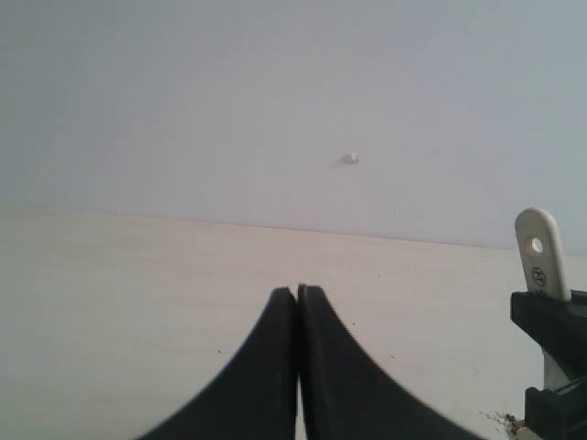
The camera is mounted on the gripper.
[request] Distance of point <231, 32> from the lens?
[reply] about 57.1 cm
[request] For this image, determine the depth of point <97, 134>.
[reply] about 61.6 cm
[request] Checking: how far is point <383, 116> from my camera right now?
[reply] about 63.5 cm
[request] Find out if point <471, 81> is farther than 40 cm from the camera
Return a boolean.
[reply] true
